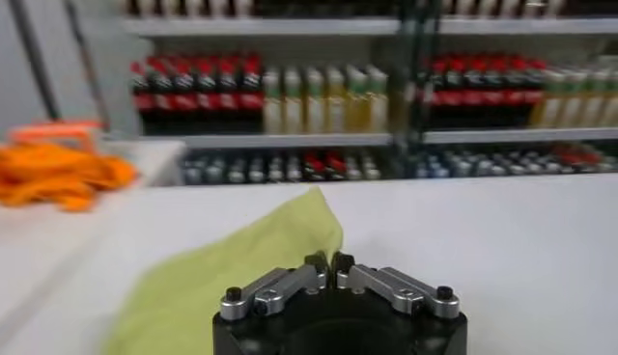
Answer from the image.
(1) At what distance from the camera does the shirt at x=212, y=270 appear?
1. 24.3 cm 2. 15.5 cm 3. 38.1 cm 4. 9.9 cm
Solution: 3
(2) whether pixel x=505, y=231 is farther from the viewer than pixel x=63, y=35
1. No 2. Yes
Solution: 1
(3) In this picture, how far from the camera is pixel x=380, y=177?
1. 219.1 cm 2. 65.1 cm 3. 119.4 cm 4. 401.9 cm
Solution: 3
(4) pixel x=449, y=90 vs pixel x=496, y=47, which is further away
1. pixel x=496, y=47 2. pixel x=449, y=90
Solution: 1
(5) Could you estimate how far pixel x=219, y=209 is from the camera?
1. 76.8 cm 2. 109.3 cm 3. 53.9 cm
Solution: 3
